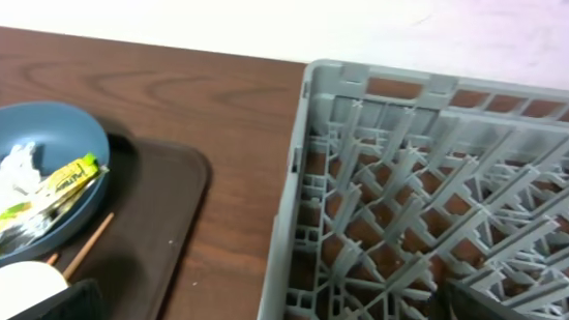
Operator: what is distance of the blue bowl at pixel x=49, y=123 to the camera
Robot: about 40.1 cm
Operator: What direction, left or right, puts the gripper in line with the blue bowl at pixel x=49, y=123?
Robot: left
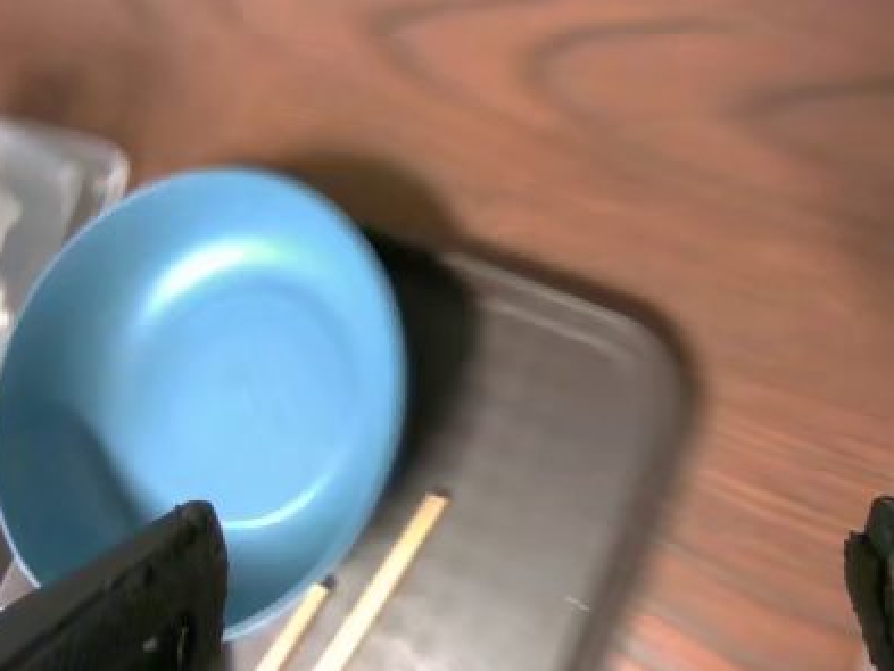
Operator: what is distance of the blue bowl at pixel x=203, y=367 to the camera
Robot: about 36.5 cm
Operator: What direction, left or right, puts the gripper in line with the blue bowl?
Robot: left
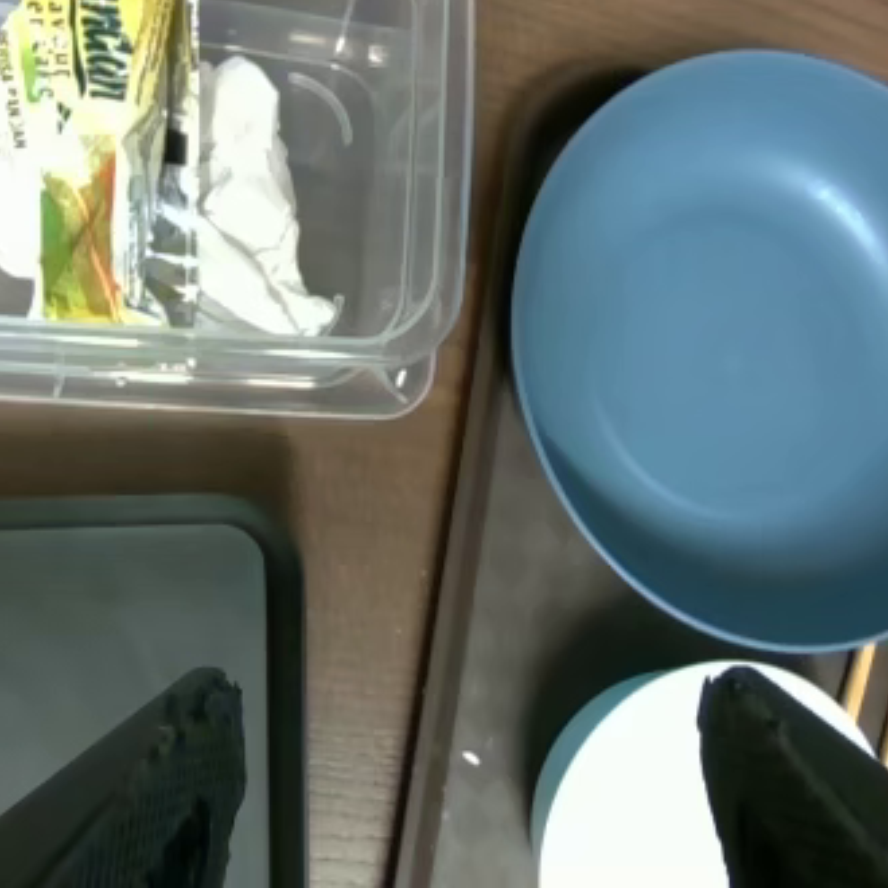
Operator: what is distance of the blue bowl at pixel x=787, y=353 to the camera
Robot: about 33.9 cm
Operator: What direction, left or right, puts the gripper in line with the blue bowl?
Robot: right
